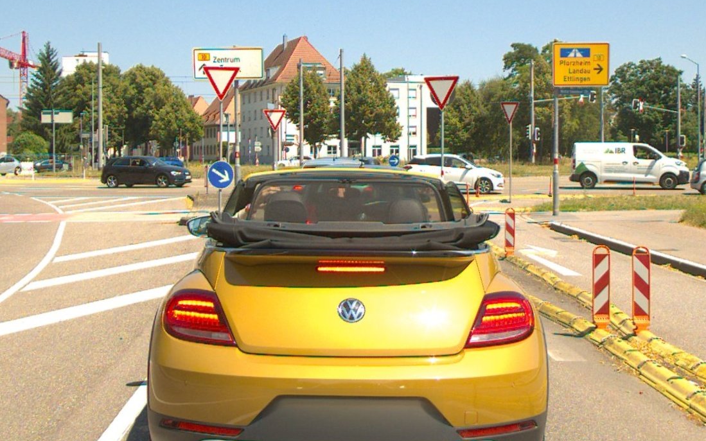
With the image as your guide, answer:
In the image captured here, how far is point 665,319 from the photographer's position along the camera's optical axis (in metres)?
9.97

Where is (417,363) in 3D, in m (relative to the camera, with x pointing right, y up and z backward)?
(0.25, -0.54, -4.17)

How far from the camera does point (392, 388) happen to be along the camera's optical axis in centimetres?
392

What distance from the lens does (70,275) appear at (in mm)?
13905

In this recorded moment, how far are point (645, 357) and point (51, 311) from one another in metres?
5.96

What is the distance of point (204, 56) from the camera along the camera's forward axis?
2692 centimetres

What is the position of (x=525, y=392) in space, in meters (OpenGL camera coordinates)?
(0.69, -0.65, -4.18)

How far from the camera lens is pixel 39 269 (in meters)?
14.8

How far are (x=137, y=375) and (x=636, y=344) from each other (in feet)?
13.5

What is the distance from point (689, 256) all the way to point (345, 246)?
39.3ft

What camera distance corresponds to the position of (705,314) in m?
10.5

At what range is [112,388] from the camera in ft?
23.0

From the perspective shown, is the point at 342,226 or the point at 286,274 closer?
the point at 286,274

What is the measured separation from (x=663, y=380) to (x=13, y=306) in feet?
22.7

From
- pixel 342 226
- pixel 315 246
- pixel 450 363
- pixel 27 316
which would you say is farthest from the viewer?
pixel 27 316

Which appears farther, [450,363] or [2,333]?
[2,333]

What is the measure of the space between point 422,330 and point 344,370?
0.36 m

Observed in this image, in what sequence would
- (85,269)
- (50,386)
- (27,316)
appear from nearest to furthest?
(50,386)
(27,316)
(85,269)

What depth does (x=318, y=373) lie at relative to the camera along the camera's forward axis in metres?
4.17

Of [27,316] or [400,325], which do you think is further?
[27,316]

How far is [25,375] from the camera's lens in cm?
746

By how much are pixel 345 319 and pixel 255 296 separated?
41cm

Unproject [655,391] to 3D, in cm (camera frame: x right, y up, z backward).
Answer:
(204, -109, -705)
